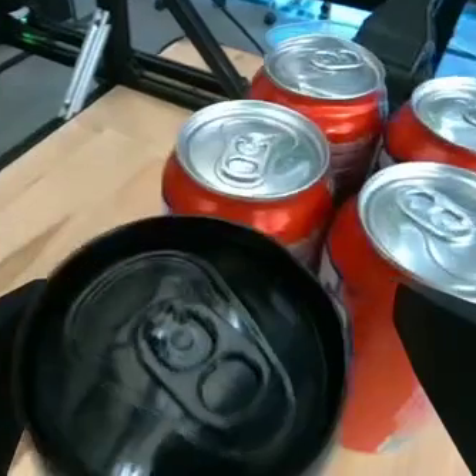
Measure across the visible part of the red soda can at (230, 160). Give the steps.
True span ≈ 5.7 cm
Endpoints: (177, 140), (330, 199)
Span in the image = √((330 - 177)² + (199 - 140)²) = 164 px
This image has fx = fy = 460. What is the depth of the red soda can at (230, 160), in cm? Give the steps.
Distance from the camera = focal length × true span / span in the image = 460 × 5.7 / 164 = 16.0 cm
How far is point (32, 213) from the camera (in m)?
0.512
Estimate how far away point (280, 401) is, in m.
0.078
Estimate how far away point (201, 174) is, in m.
0.156
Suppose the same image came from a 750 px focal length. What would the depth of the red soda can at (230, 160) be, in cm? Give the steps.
Distance from the camera = focal length × true span / span in the image = 750 × 5.7 / 164 = 26.1 cm
